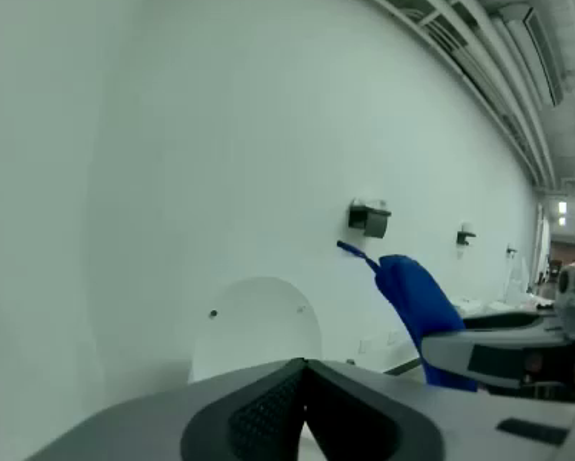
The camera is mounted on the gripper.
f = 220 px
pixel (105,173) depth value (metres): 0.615
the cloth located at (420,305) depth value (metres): 0.135
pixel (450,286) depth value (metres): 1.387
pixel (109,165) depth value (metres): 0.620
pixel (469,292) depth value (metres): 1.532
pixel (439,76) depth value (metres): 1.300
